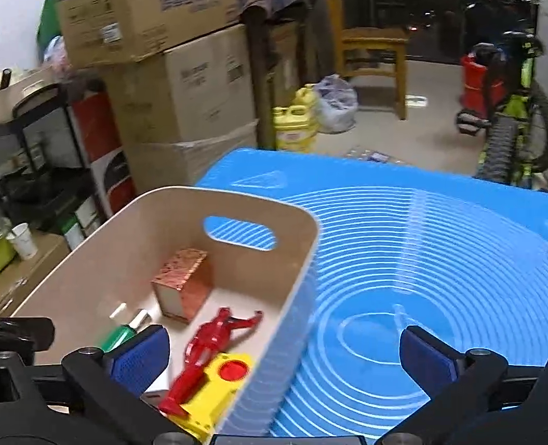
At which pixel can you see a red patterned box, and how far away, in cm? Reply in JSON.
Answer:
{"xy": [184, 274], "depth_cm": 36.9}

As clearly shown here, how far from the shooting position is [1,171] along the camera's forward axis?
3.257 feet

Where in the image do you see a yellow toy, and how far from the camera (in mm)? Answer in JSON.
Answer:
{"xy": [221, 383], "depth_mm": 289}

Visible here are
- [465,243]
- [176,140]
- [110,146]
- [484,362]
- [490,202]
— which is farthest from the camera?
[110,146]

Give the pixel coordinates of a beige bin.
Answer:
(293, 271)

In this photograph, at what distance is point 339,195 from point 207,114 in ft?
2.043

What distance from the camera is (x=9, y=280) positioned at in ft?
2.634

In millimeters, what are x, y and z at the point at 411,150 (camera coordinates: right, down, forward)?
(596, -318, 1598)

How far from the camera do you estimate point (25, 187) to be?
0.991 m

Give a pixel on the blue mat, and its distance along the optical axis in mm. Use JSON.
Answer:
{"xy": [423, 251], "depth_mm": 445}

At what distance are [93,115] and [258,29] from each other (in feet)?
1.920

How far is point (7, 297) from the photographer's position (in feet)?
2.492

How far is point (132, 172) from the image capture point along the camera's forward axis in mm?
1127

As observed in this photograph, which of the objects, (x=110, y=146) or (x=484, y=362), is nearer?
(x=484, y=362)

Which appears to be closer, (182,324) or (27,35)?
(182,324)

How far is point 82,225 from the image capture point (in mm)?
1065

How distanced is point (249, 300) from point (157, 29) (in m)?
0.710

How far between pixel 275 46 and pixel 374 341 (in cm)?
135.8

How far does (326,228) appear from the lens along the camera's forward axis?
19.64 inches

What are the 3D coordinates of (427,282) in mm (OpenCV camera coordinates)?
(170, 66, 403)

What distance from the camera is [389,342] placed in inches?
13.62
